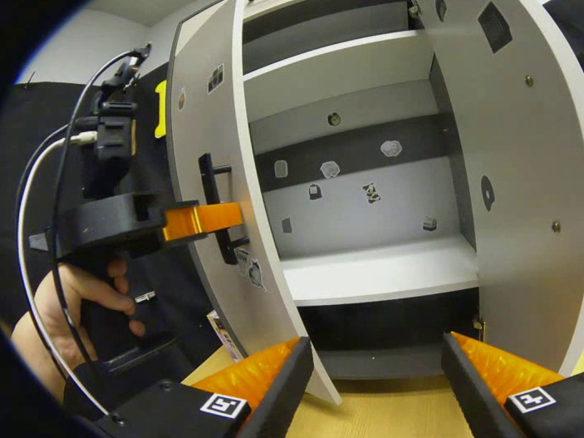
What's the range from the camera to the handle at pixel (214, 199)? 24.7cm
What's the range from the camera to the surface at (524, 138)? 11.3cm
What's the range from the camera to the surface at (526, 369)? 6.1cm
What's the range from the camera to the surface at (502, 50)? 9.7cm
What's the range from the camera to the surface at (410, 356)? 41.0cm
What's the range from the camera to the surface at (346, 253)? 63.3cm
